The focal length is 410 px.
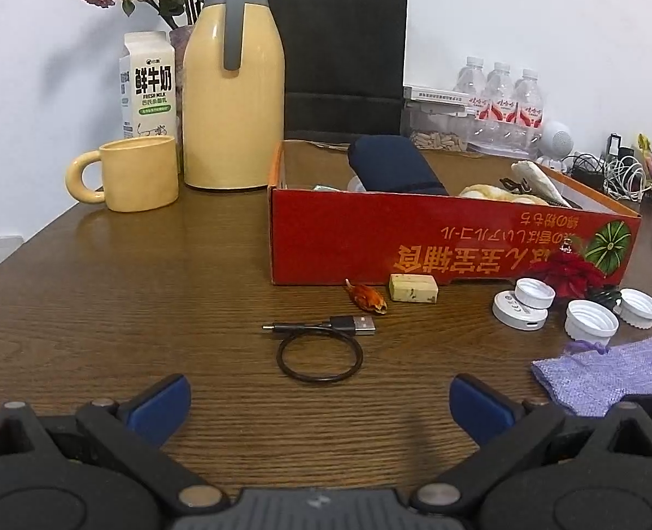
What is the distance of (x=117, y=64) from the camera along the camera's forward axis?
634mm

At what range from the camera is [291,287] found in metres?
0.285

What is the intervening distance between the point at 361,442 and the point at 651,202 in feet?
3.075

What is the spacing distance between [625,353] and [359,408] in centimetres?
18.6

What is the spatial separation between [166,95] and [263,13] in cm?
19.2

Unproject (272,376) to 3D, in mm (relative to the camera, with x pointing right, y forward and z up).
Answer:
(-27, 202, -57)

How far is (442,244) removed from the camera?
0.912 feet

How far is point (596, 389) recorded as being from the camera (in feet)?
0.602

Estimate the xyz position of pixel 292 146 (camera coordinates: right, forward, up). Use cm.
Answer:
(-3.8, 45.6, 13.6)

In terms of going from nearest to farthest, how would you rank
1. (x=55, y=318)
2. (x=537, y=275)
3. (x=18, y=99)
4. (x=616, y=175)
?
(x=55, y=318), (x=537, y=275), (x=18, y=99), (x=616, y=175)

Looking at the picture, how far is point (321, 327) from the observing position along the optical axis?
0.232m

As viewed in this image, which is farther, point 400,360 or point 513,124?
point 513,124

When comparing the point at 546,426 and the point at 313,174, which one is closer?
the point at 546,426

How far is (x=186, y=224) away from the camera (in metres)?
0.396

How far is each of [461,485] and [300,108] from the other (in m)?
0.619

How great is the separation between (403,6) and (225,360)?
58.6cm

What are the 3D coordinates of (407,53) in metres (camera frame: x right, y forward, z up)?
(0.153, 0.680, 0.396)

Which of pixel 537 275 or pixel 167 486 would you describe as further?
pixel 537 275

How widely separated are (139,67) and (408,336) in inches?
20.56

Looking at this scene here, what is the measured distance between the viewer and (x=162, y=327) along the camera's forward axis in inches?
9.17

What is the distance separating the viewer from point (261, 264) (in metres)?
0.318

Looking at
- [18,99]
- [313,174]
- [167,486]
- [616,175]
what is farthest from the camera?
[616,175]

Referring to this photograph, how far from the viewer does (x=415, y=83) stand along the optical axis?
0.705m
